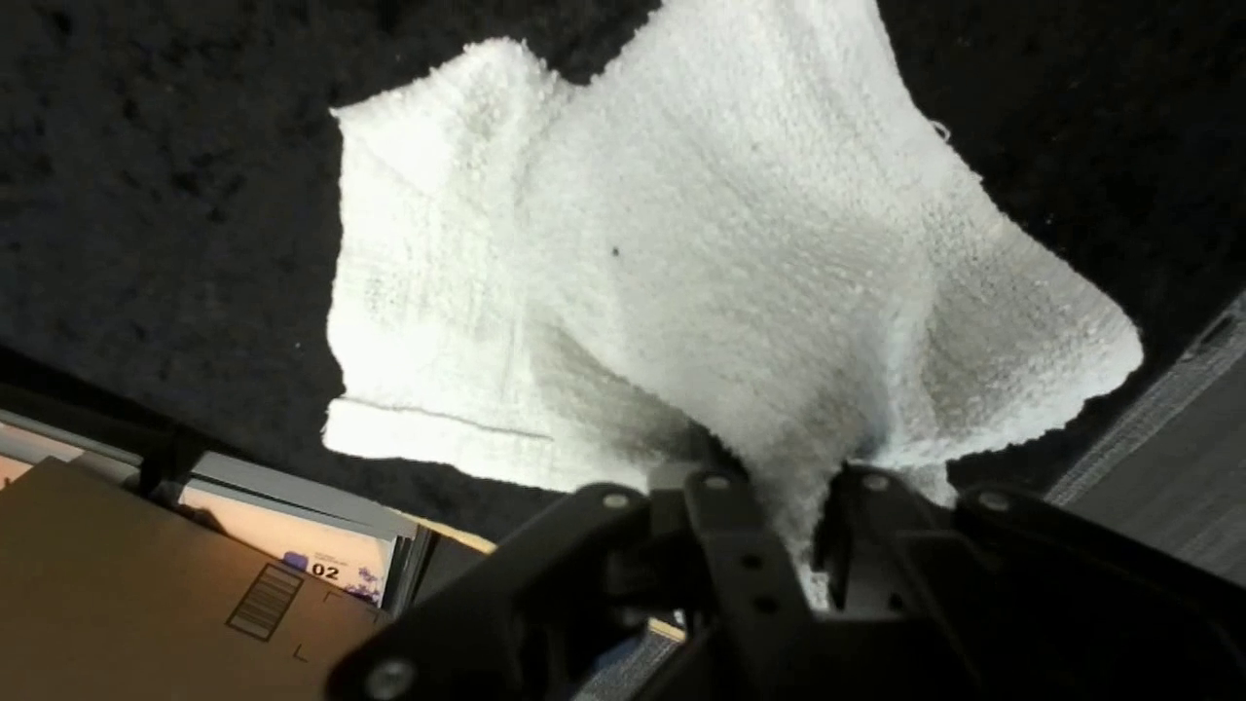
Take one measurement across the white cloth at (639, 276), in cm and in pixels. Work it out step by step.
Physical size: about 18.9 cm
Edges: (337, 276), (1081, 276)
Size in the image = 1081 - 337 = 744 px
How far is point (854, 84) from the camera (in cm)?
16.6
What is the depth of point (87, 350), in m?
0.219
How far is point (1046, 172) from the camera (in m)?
0.184
